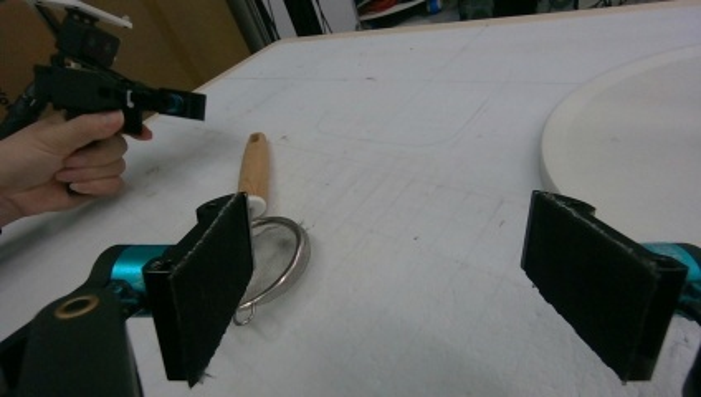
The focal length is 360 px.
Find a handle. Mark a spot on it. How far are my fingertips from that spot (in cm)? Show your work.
Where the fingertips would meet: pixel (378, 218), depth ≈ 11.2 cm
Handle: pixel (253, 176), depth ≈ 26.9 cm
Forward = object depth − fingertip depth = 26.9 − 11.2 = 15.7 cm
Right of the fingertips ≈ -8.1 cm
Down from the fingertips ≈ -2.3 cm
Total distance = √(forward² + right² + down²) = √(15.7² + (-8.1)² + (-2.3)²) = 17.8 cm
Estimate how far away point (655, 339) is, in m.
0.064
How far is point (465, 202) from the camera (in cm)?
20.3
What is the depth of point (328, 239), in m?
0.217
